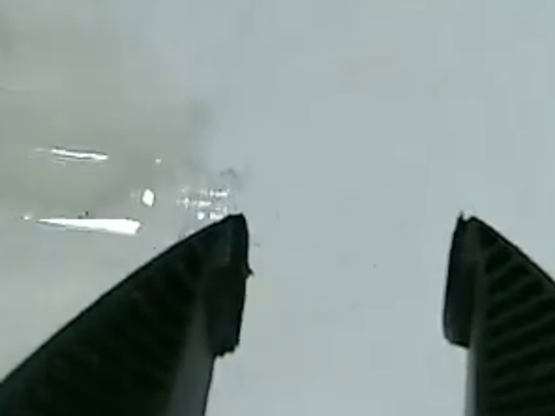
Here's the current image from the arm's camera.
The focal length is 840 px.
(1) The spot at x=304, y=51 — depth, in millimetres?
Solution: 246 mm
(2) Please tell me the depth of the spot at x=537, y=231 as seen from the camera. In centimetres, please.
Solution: 28.0 cm
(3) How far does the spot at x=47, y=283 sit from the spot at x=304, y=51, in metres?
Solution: 0.097 m
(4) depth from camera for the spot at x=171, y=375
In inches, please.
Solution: 4.1 in
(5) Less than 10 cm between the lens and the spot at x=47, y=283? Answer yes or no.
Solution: No
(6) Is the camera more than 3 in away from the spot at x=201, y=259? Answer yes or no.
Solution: Yes
